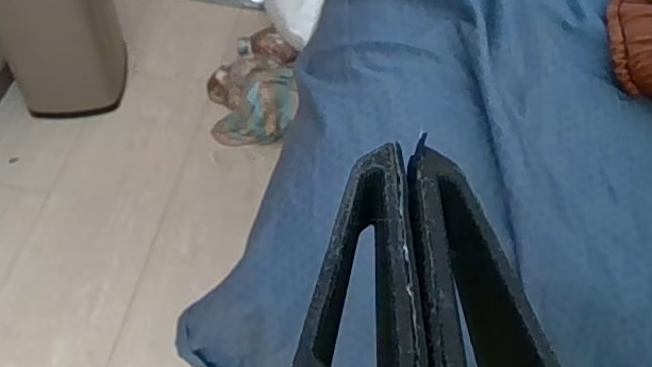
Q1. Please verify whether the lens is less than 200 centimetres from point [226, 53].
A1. Yes.

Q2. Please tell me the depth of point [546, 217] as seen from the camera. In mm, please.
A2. Maybe 384 millimetres.

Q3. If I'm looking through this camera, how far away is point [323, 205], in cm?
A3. The camera is 41.4 centimetres from point [323, 205].

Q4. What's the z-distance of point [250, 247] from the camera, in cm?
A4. I'd estimate 42.0 centimetres.

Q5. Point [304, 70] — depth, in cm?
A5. The depth is 51.2 centimetres.

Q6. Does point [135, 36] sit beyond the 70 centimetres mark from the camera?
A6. Yes.

